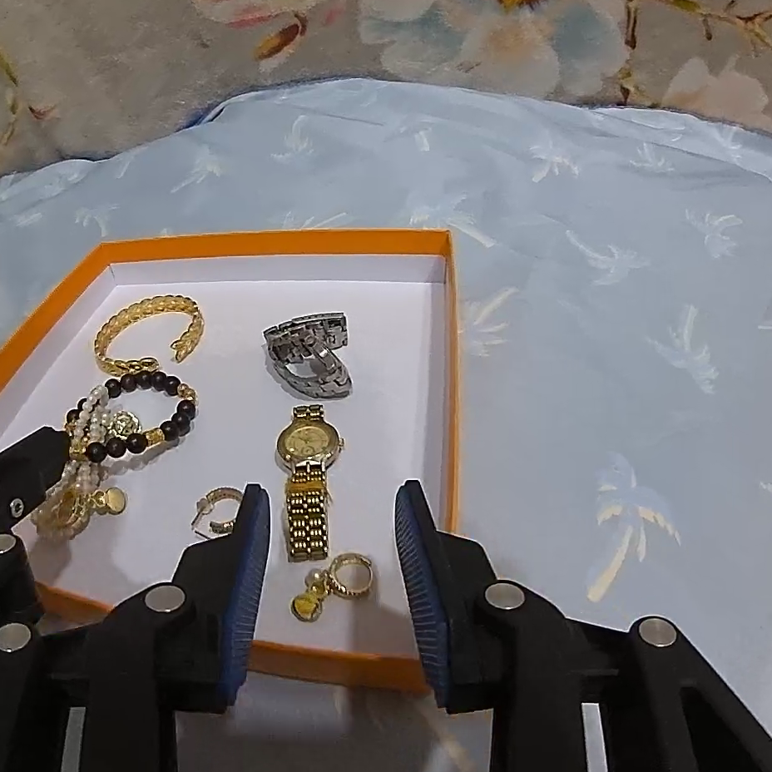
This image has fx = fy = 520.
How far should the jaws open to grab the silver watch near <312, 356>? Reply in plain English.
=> It measures about 32 millimeters.
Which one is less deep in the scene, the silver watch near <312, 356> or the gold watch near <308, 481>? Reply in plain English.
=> Going with the gold watch.
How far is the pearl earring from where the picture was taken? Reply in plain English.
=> Depth: 147 millimeters.
